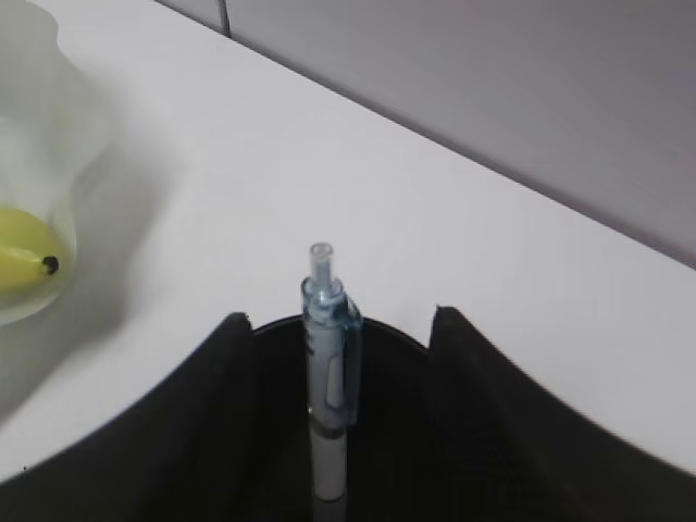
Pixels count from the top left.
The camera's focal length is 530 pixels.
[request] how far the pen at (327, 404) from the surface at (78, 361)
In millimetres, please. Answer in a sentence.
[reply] The pen at (327, 404) and the surface at (78, 361) are 131 mm apart.
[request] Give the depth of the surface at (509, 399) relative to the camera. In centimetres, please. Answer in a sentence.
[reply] From where the picture was taken, the surface at (509, 399) is about 8.3 cm away.
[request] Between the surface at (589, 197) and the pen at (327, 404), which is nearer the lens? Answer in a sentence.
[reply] Depth-wise, of the pen at (327, 404) and the surface at (589, 197), the nearer is the pen at (327, 404).
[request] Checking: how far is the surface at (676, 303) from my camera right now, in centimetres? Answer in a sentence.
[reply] Relative to the camera, the surface at (676, 303) sits at a depth of 24.9 cm.
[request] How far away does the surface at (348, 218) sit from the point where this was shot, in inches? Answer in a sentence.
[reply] The surface at (348, 218) appears at a camera distance of 10.2 in.
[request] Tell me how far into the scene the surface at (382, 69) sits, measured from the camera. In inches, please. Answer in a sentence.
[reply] The camera sees the surface at (382, 69) at a depth of 10.7 in.
